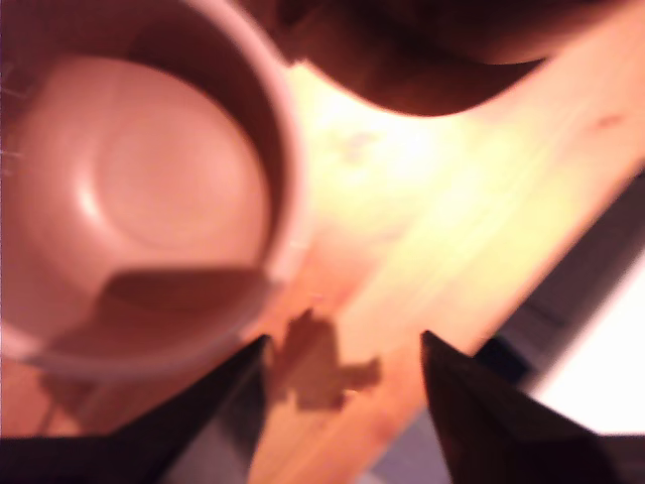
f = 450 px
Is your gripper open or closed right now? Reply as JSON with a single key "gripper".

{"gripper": "open"}

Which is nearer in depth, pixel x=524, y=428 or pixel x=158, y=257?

pixel x=524, y=428

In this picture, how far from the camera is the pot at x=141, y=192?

28.3cm

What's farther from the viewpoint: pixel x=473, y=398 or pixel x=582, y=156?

pixel x=582, y=156

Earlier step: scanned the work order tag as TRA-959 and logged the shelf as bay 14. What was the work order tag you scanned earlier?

The work order tag I scanned was TRA-959.

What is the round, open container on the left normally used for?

Holding things, such as food.

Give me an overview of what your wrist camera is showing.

I see a wooden surface, with a round, pinkish, bowl-like container on the left and a dark rounded object at the top. My gripper's two dark fingers reach in from the bottom, and a shadow falls on the wood between them. The image is blurry, with a bright glare on the wood and a bright white area at the lower right.

